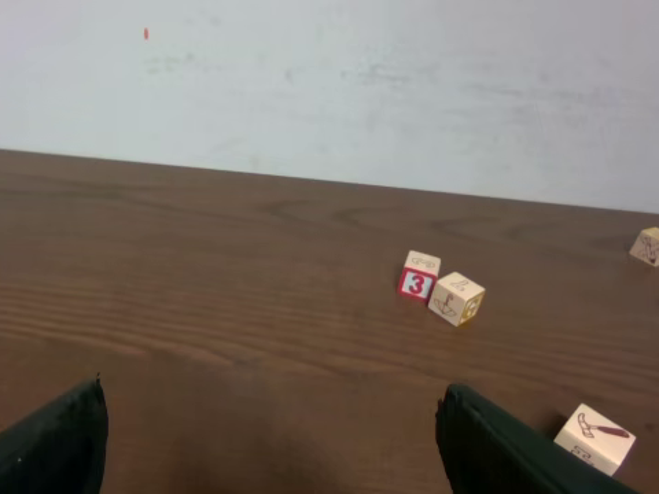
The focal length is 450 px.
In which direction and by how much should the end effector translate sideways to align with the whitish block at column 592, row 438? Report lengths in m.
For the whitish block at column 592, row 438: 0.184 m right.

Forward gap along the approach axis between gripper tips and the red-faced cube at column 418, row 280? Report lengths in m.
Around 0.270 m to go.

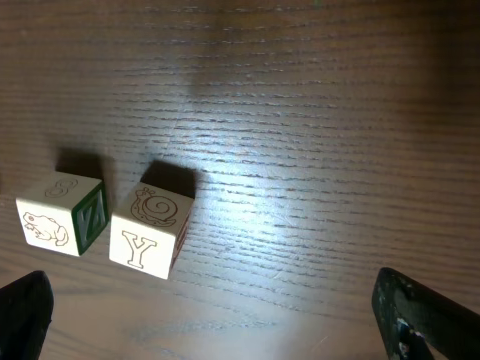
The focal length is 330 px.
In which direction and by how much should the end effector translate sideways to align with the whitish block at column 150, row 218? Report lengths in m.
For the whitish block at column 150, row 218: 0.024 m left.

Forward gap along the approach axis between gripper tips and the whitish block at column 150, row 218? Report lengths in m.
Around 0.050 m to go.

